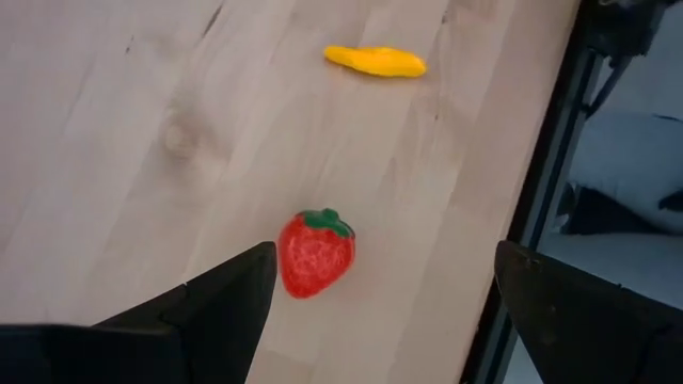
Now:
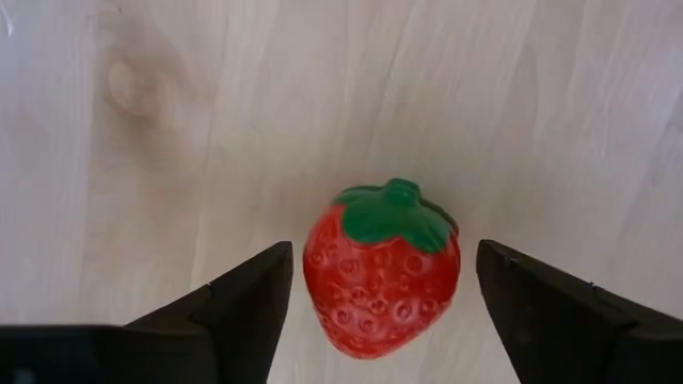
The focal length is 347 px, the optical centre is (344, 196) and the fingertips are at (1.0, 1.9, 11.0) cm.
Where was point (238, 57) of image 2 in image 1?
[250, 133]
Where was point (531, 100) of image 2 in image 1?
[393, 177]
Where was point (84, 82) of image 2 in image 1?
[149, 132]
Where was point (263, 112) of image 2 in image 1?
[258, 164]
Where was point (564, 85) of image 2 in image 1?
[406, 174]
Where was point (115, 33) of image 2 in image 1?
[177, 110]
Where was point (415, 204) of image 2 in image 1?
[337, 220]
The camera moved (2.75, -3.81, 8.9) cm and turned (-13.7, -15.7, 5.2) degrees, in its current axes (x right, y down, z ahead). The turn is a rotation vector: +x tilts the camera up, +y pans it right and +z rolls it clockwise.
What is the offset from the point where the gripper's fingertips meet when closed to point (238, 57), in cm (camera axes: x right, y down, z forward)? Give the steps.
Same point in image 1: (250, 133)
Lens distortion: small
Corrected for the turn = (250, 133) rotated by (13.7, 15.7, -5.2) degrees = (335, 51)
Parallax in x = 335 − 238 = 97 px
Pixels from centre = 335 − 344 = -9 px
Depth = (focal length × move right − pixels from centre × move ahead) / parallax = (347 × 2.75 − (-9) × 8.9) / 97 = (954.25 − (-80.1)) / 97 = 1034.35 / 97 = 10.7 cm
Right of the camera = (x − centre x) × depth / focal length = (238 − 344) × 10.7 / 347 = -3.3 cm
Down from the camera = (y − centre y) × depth / focal length = (57 − 196) × 10.7 / 347 = -4.3 cm
From the fingertips = (right, down, depth) − fingertips = (-3.3, -4.3, 10.7) − (1.0, 1.9, 11.0) = (-4.3, -6.2, -0.3) cm
Between the fingers? no
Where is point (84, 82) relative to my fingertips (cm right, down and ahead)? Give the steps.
Same point in image 1: (149, 132)
Lens distortion: small
Corrected for the turn = (149, 132) rotated by (13.7, 15.7, -5.2) degrees = (243, 66)
Parallax in x = 243 − 84 = 159 px
Pixels from centre = 243 − 344 = -101 px
Depth = (focal length × move right − pixels from centre × move ahead) / parallax = (347 × 2.75 − (-101) × 8.9) / 159 = (954.25 − (-898.9)) / 159 = 1853.15 / 159 = 11.7 cm
Right of the camera = (x − centre x) × depth / focal length = (84 − 344) × 11.7 / 347 = -8.8 cm
Down from the camera = (y − centre y) × depth / focal length = (82 − 196) × 11.7 / 347 = -3.8 cm
From the fingertips = (right, down, depth) − fingertips = (-8.8, -3.8, 11.7) − (1.0, 1.9, 11.0) = (-9.8, -5.7, 0.7) cm
Between the fingers? no
